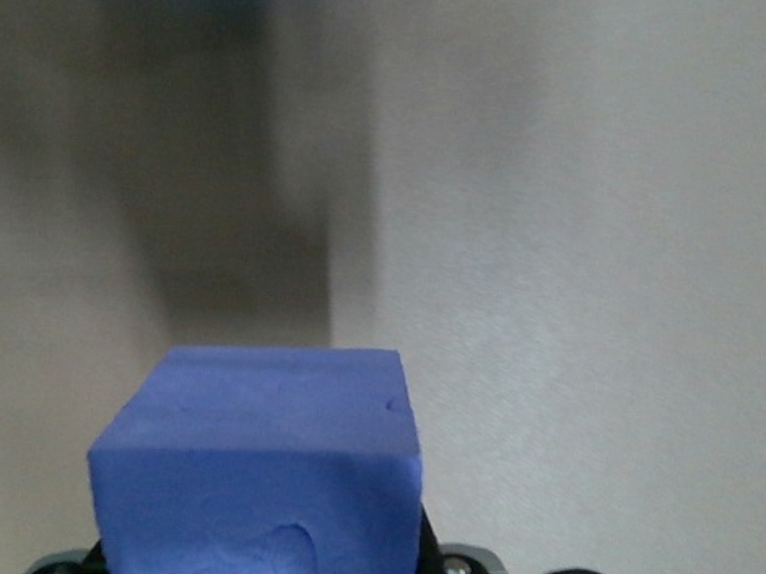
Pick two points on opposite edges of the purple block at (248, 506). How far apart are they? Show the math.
True size ≈ 5.6 cm
Opposite edges: (95, 506), (420, 506)
Apparent size = 420 - 95 = 325 px
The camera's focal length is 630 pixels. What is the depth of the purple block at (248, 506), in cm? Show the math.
Depth = focal length × true size / apparent size = 630 × 5.6 / 325 = 10.9 cm
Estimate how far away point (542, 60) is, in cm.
21.5
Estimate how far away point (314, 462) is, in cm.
10.1
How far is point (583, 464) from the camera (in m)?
0.24
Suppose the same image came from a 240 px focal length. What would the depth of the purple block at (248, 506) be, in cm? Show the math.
Depth = focal length × true size / apparent size = 240 × 5.6 / 325 = 4.1 cm
